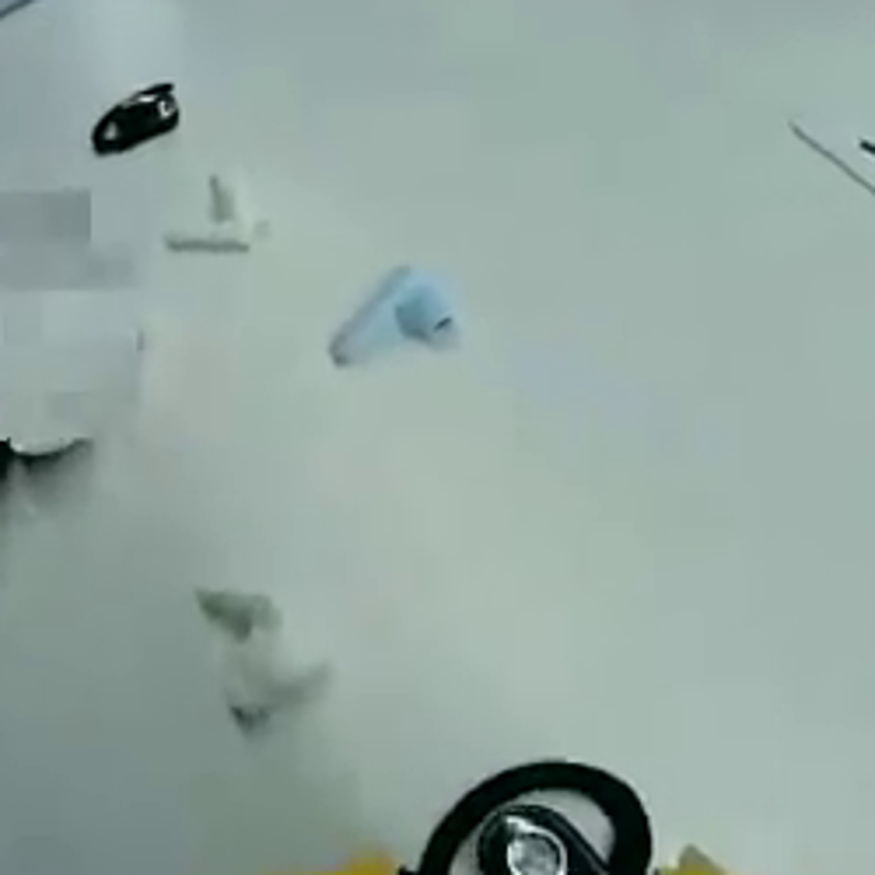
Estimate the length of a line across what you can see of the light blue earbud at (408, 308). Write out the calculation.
True size ≈ 2.7 cm
Edges: (345, 323), (447, 300)
Size in pixels = sqrt((447 - 345)^2 + (323 - 300)^2) = 105 px
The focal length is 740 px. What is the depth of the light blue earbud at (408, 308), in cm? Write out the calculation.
Depth = focal length * true size / size in pixels = 740 * 2.7 / 105 = 19.0 cm
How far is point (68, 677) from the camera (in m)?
0.14
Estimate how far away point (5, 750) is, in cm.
12.8
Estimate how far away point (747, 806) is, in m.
0.13
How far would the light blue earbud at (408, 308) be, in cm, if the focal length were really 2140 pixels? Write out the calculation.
Depth = focal length * true size / size in pixels = 2140 * 2.7 / 105 = 55.0 cm
